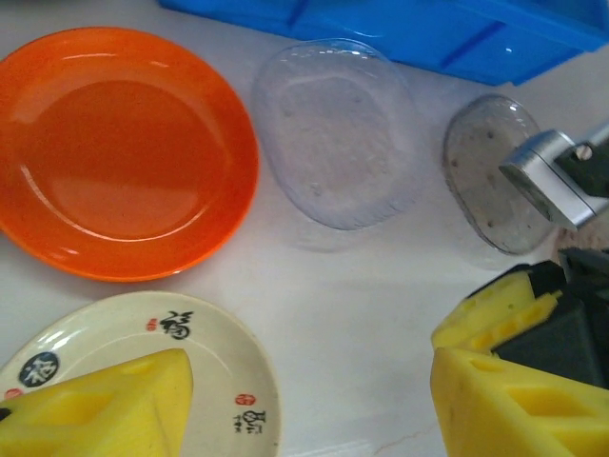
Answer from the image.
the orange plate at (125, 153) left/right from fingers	Left: 110 mm
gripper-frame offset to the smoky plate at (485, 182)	Right: 167 mm, down: 42 mm, forward: 268 mm
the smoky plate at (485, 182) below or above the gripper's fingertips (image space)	Above
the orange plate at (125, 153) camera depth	221 mm
